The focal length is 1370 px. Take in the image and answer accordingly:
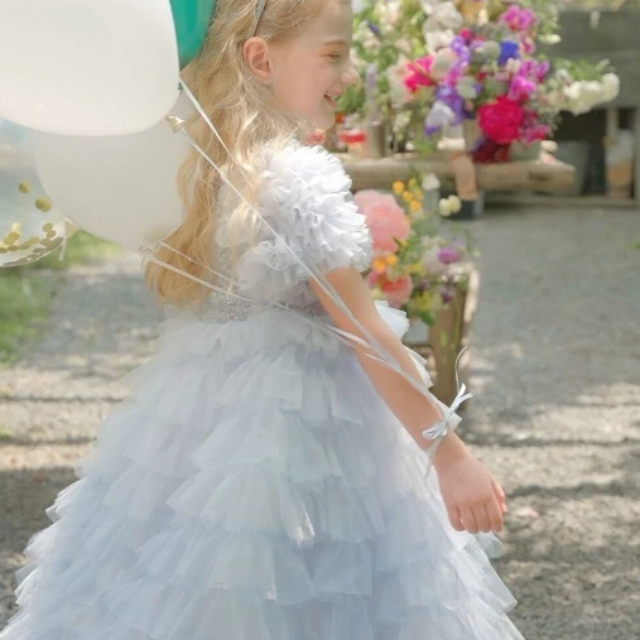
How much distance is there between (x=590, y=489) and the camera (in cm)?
430

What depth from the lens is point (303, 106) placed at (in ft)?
6.50

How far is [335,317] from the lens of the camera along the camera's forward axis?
1860mm

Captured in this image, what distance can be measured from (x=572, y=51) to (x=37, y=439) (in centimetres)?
760

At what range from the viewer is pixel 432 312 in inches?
173

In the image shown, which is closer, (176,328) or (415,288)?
(176,328)

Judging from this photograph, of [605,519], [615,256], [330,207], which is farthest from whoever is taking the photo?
[615,256]

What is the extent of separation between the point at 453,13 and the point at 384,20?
0.28 meters

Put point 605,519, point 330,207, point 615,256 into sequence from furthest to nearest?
point 615,256 > point 605,519 > point 330,207

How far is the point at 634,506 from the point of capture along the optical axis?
413cm

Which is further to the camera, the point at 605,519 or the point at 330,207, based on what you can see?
the point at 605,519

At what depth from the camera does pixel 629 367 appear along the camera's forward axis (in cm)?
604

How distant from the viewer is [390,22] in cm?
455

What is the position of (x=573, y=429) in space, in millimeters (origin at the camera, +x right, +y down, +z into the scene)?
(928, 402, 5008)

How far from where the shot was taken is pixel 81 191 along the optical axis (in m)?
2.01

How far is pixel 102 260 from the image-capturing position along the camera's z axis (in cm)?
928

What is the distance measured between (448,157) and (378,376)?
8.28 feet

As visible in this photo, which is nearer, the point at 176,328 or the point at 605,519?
the point at 176,328

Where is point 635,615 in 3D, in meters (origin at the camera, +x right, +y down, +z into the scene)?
(0.76, 0.71, 3.29)

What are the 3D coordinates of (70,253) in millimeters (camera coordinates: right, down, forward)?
(-1714, -459, 9366)

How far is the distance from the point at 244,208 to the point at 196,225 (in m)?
0.12

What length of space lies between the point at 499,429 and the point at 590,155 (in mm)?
7211

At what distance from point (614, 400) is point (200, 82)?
3.76 meters
